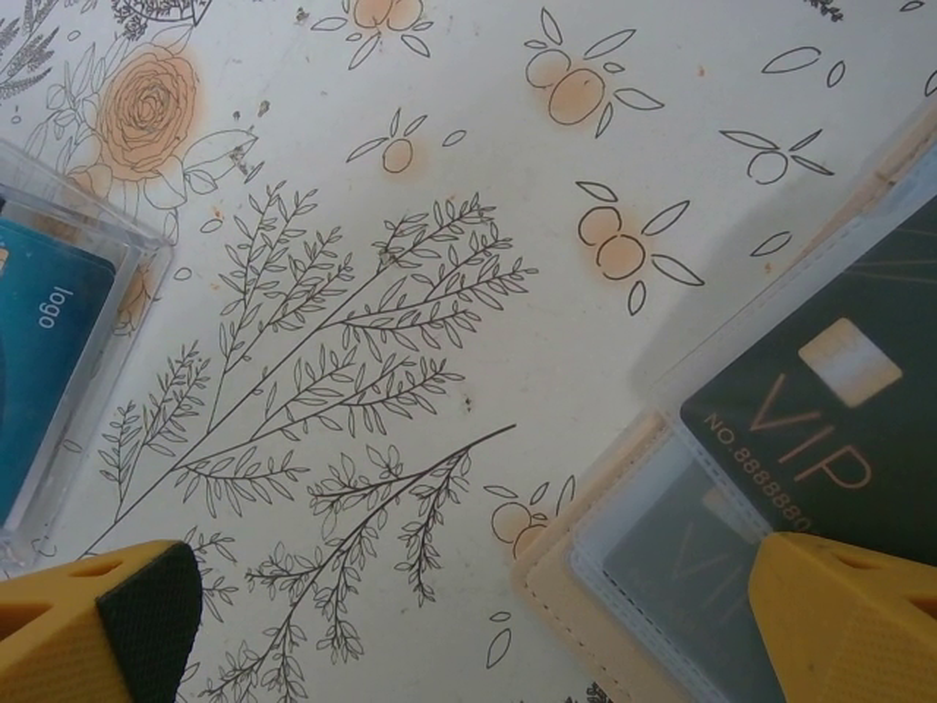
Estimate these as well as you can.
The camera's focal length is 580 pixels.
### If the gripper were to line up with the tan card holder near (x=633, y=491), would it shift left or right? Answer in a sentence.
Relative to my fingers, the tan card holder near (x=633, y=491) is on my right.

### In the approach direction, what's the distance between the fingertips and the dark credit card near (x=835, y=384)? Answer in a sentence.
Ignoring sideways offset, the dark credit card near (x=835, y=384) is ahead of the fingertips along the gripper's pointing direction by 1.1 cm.

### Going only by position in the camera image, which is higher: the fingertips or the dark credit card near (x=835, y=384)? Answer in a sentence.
In the camera image, the dark credit card near (x=835, y=384) appears higher than the fingertips.

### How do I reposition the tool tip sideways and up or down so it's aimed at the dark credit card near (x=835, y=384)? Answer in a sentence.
In its own frame, the gripper should go toward the dark credit card near (x=835, y=384) by 5.7 cm to the right and 2.8 cm up.

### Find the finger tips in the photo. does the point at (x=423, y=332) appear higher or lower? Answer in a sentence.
In the photo, the point at (x=423, y=332) appears higher than the finger tips.

